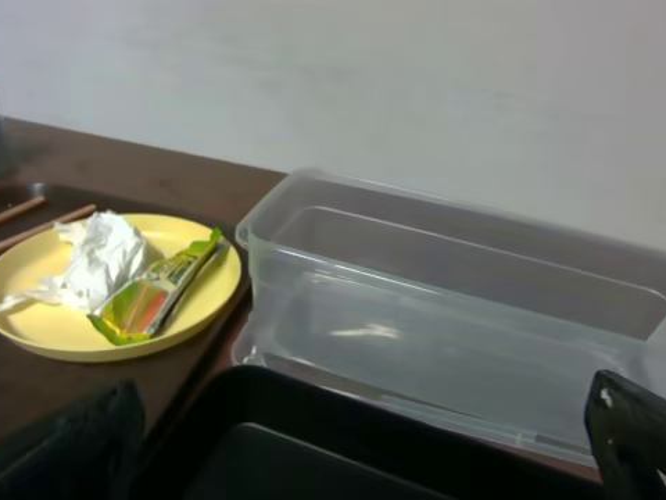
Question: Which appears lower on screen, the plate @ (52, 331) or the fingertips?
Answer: the fingertips

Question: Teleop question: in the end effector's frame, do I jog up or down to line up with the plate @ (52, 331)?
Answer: down

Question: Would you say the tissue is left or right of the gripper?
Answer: left

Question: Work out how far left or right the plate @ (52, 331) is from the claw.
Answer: 21.5 cm to the left

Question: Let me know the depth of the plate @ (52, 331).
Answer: 31.4 cm

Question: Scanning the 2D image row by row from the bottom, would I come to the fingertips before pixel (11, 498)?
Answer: no

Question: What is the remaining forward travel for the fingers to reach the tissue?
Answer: 24.5 cm

